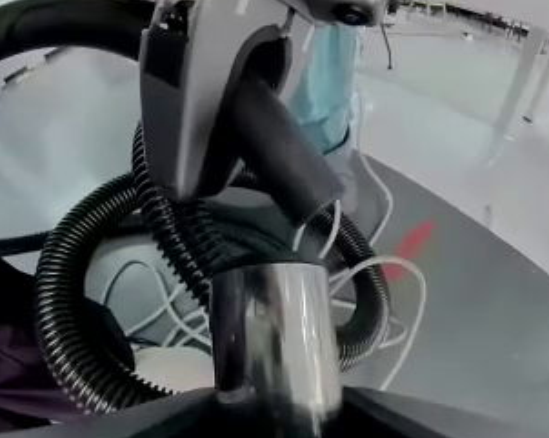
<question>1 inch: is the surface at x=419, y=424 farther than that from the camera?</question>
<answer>Yes.</answer>
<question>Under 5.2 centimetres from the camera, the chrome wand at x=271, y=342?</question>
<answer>No.</answer>
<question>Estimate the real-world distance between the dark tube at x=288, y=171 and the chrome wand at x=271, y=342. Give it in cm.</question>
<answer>6.5 centimetres.</answer>
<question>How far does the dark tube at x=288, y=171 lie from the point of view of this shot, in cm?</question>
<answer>10.9 centimetres.</answer>
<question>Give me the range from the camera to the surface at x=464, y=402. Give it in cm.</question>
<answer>24.8 centimetres.</answer>
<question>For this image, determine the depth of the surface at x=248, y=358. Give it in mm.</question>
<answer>81 millimetres.</answer>
